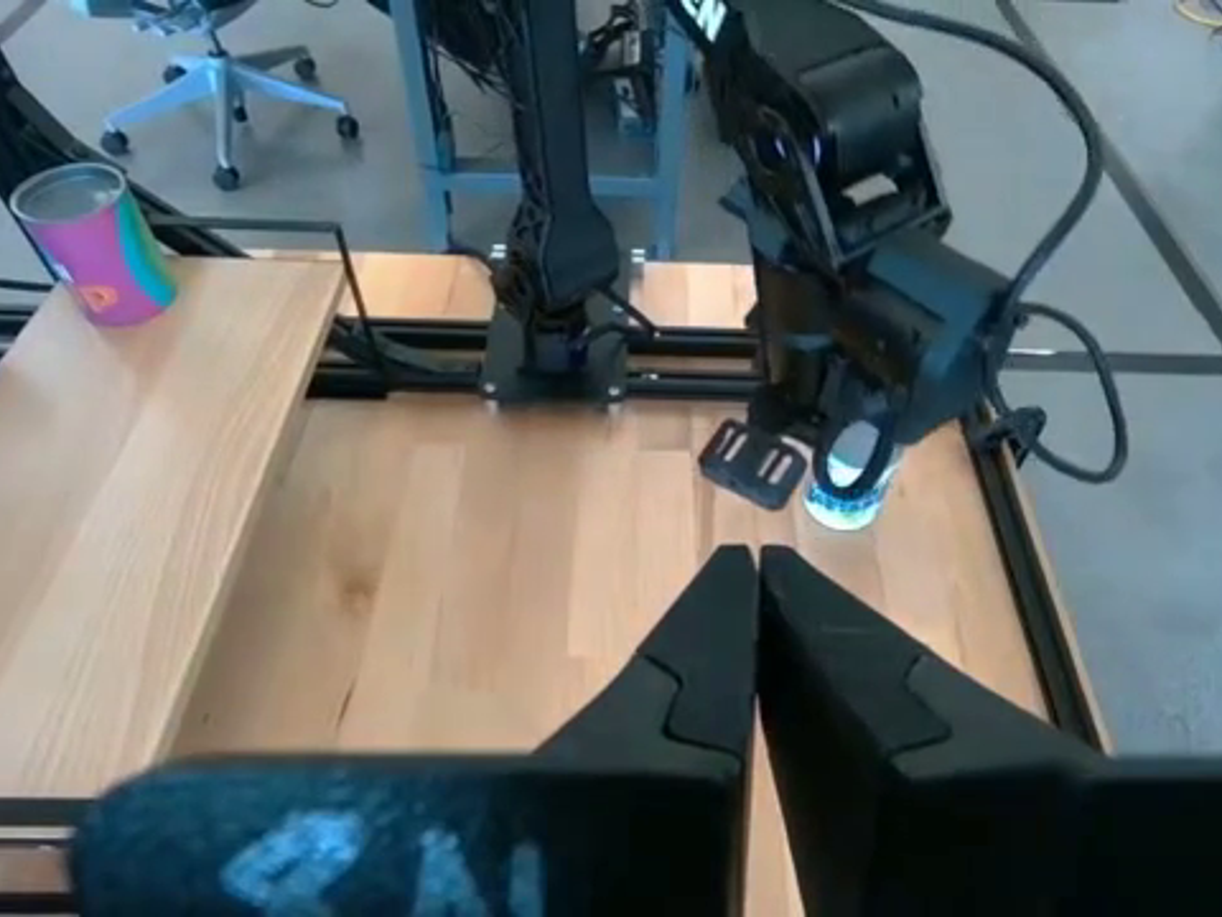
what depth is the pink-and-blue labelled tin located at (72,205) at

52.6 centimeters

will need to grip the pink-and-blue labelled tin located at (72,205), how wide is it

6.2 centimeters

